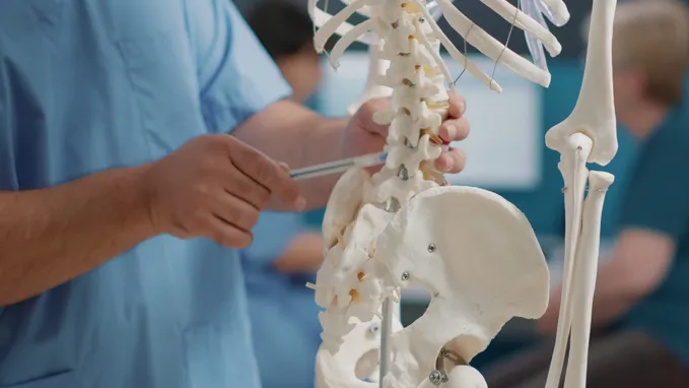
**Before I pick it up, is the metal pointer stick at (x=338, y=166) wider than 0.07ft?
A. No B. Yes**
A. No

